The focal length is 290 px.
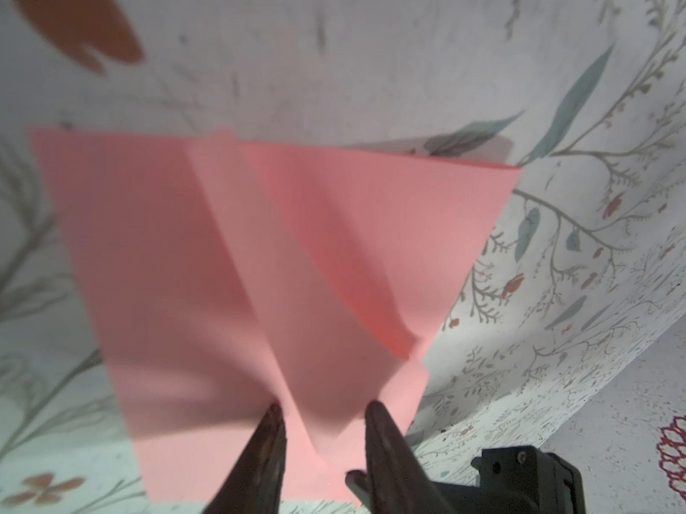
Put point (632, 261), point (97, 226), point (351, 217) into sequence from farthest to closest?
point (632, 261) > point (351, 217) > point (97, 226)

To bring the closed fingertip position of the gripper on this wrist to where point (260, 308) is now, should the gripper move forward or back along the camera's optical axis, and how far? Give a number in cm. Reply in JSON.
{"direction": "back", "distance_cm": 2.9}

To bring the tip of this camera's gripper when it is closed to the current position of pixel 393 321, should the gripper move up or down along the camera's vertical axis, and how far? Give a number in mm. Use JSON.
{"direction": "up", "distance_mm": 31}

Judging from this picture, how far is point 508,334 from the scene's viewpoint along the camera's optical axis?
6.14 inches

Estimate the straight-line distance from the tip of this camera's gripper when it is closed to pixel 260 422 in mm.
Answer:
22

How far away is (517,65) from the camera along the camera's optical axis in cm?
6.5

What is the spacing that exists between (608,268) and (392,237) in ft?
0.55

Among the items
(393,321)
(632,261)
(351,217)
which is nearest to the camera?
(351,217)

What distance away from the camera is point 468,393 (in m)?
0.18

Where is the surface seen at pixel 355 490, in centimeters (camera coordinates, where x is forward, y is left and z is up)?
(14.1, -0.5, -10.6)

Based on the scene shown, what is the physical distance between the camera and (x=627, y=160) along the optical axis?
0.11 m

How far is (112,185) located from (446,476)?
0.38 metres

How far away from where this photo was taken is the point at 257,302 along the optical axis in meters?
0.07

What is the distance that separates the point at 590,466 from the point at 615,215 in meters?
0.67

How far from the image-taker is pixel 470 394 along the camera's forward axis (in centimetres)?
18.6

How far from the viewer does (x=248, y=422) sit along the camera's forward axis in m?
0.09

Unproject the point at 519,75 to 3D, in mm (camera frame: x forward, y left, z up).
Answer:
(66, -39, 38)

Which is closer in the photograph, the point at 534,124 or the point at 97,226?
the point at 97,226

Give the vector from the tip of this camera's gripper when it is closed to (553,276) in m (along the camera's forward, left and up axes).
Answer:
(0.047, -0.105, 0.041)

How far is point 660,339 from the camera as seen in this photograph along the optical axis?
0.51m

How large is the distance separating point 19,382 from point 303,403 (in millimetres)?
67

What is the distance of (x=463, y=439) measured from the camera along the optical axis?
24.6 centimetres

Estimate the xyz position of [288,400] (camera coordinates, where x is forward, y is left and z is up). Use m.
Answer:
(0.088, 0.017, -0.041)

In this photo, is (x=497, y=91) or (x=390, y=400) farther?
(x=390, y=400)

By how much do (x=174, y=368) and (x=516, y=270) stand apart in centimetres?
12.3

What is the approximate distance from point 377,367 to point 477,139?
0.07 meters

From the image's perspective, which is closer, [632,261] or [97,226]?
[97,226]
